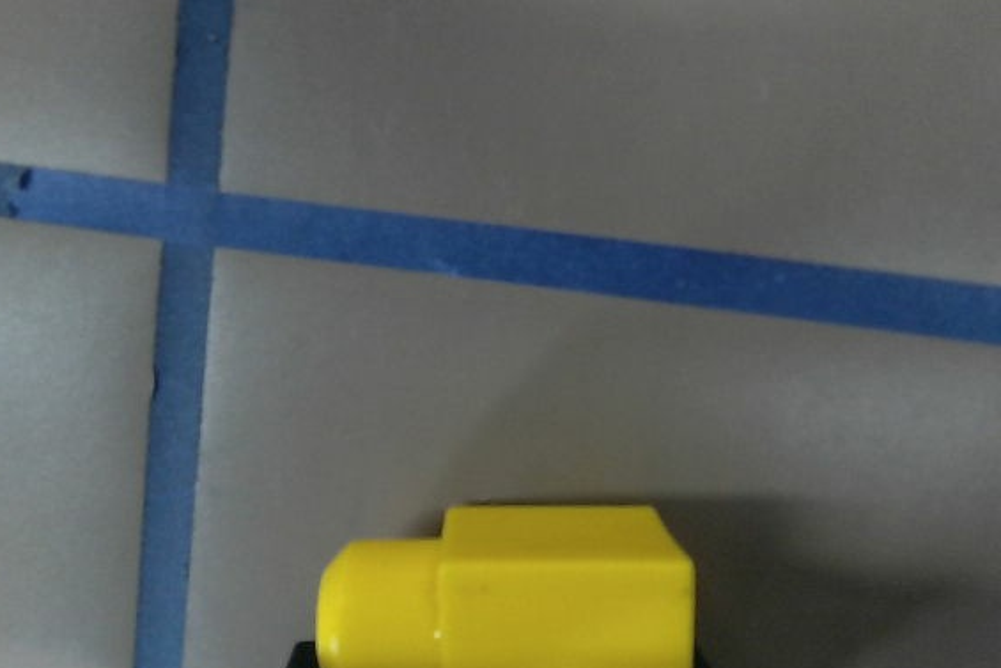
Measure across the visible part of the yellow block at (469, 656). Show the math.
Actual size ≈ 5.6 cm
Endpoints: (318, 656), (693, 656)
Size in pixels = 693 − 318 = 375 px
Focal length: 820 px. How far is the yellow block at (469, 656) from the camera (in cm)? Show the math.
Depth = focal length × actual size ÷ size in pixels = 820 × 5.6 ÷ 375 = 12.2 cm
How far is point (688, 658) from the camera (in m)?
0.12
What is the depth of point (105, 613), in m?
0.16
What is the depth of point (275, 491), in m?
0.16
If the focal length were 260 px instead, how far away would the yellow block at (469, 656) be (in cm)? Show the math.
Depth = focal length × actual size ÷ size in pixels = 260 × 5.6 ÷ 375 = 3.9 cm
